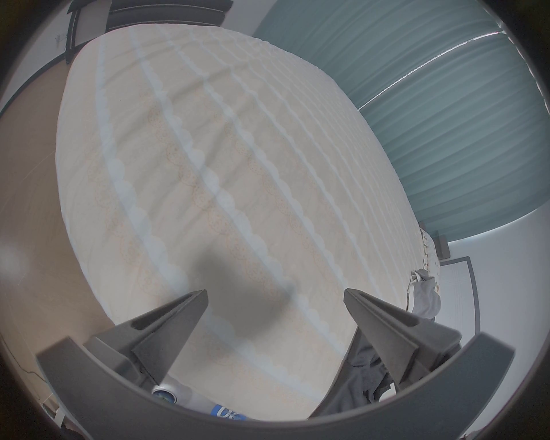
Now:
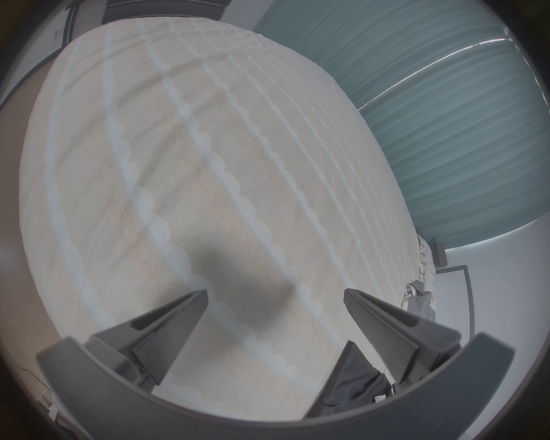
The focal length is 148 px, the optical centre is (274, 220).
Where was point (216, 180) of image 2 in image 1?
[261, 167]
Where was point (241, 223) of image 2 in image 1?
[281, 200]
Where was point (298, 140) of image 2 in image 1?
[313, 139]
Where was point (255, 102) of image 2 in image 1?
[278, 107]
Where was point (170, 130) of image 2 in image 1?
[221, 127]
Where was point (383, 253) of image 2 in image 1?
[388, 238]
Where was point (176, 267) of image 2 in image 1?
[238, 229]
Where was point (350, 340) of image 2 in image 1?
hidden
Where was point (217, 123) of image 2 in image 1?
[254, 124]
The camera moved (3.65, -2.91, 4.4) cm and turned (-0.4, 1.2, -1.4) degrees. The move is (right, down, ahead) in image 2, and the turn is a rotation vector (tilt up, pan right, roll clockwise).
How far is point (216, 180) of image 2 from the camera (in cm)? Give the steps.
Same point in image 1: (261, 167)
Lens distortion: small
Without the rotation = (261, 167) rotated by (0.4, -1.2, 1.4) degrees = (259, 165)
Parallax in x = 259 - 216 = 43 px
Pixels from centre = 259 - 274 = -15 px
Depth = (focal length * move right - pixels from centre * move ahead) / parallax = (148 * 3.65 - (-15) * 4.4) / 43 = (540.2 - (-66)) / 43 = 606.2 / 43 = 14.1 cm
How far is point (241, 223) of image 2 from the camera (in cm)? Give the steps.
Same point in image 1: (281, 200)
Lens distortion: small
Without the rotation = (281, 200) rotated by (0.4, -1.2, 1.4) degrees = (278, 199)
Parallax in x = 278 - 241 = 37 px
Pixels from centre = 278 - 274 = 4 px
Depth = (focal length * move right - pixels from centre * move ahead) / parallax = (148 * 3.65 - 4 * 4.4) / 37 = (540.2 - 17.6) / 37 = 522.6 / 37 = 14.1 cm
